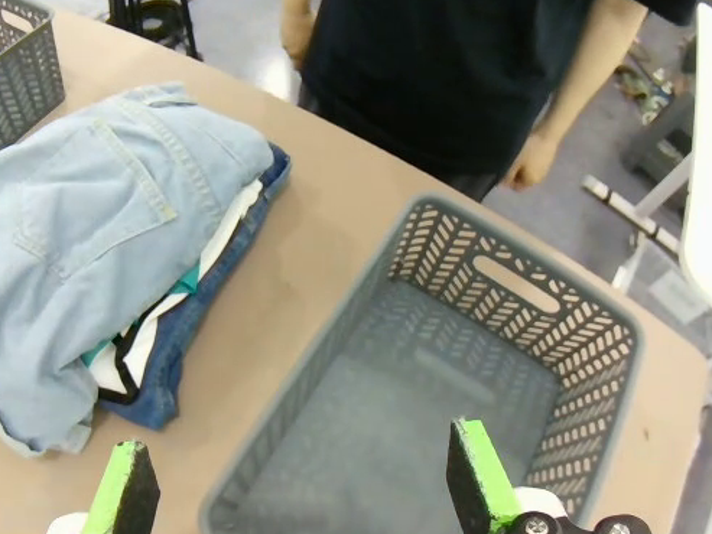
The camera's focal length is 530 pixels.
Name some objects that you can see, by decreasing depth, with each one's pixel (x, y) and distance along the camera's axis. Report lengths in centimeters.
dark blue jeans: [155, 404], 39.0 cm
white garment: [103, 368], 38.8 cm

